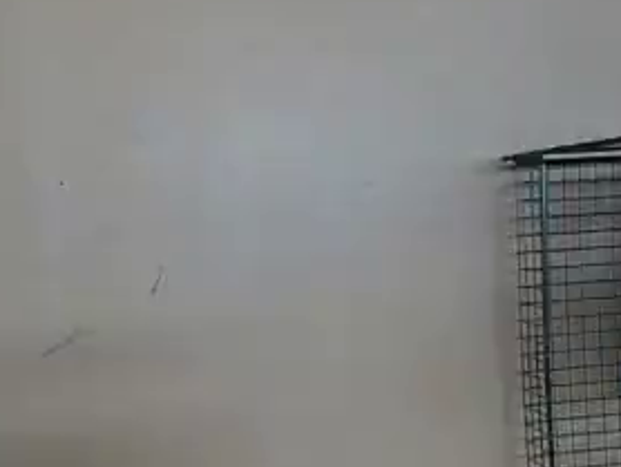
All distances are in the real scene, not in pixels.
Can you estimate how far point (94, 135) is from point (226, 425)? Answer in a sentence. Answer: The distance from point (226, 425) to point (94, 135) is 23.0 centimeters.
Can you estimate how far point (231, 137) is from point (222, 280)? Answer in a sentence. Answer: The distance from point (222, 280) to point (231, 137) is 10.4 centimeters.
Can you estimate how far point (514, 23) is from point (68, 229)? Answer in a sentence. Answer: The distance from point (68, 229) to point (514, 23) is 36.4 centimeters.
Give me the range from the camera to point (68, 229). Answer in a sentence. Answer: Along the camera's viewing axis, point (68, 229) is 60.5 centimeters out.
What's the distance to point (514, 23) from the camera position? Answer in a sentence. Answer: Measured from the camera, point (514, 23) is 66.0 centimeters away.
Point (226, 425) — depth? Answer in a sentence. Answer: The z-distance from the camera to point (226, 425) is 62.5 centimeters.
